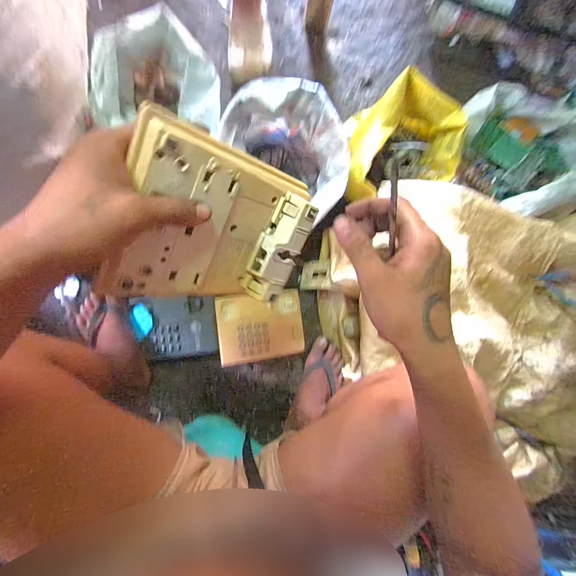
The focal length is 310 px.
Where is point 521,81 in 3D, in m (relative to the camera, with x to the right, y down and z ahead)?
(0.648, -0.575, 0.846)

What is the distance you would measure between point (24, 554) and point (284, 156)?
2.623 feet

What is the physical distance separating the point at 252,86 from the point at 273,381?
25.26 inches

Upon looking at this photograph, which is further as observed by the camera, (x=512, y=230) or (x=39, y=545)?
(x=512, y=230)

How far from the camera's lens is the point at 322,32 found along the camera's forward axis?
31.79 inches

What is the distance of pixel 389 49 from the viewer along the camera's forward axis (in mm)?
856

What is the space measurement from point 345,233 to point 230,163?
0.357ft

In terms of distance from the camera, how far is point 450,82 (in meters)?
0.947

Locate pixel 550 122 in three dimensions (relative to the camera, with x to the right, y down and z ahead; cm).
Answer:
(69.1, -43.7, 80.9)

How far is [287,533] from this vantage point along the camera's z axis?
0.419 meters

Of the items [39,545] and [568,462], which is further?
[568,462]

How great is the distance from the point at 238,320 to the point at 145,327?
0.667 ft

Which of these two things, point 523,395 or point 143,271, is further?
point 523,395

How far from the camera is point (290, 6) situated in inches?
32.35

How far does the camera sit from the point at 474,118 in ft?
2.584

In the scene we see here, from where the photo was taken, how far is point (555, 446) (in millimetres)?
737

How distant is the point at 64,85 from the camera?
564 millimetres

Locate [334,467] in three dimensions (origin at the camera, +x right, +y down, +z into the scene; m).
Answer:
(0.059, 0.229, 0.397)

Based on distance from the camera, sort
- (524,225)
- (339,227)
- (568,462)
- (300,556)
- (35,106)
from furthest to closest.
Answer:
(568,462), (524,225), (35,106), (300,556), (339,227)

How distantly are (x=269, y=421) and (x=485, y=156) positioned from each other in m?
0.850

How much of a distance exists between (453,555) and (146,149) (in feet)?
1.452

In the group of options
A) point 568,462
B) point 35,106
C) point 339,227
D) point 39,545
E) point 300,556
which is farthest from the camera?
point 568,462

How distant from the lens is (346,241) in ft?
0.800
